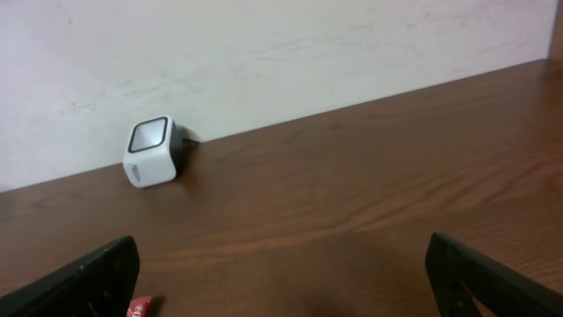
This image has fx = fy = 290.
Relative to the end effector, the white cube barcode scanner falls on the left.
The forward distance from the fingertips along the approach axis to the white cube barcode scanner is 36.2 cm.
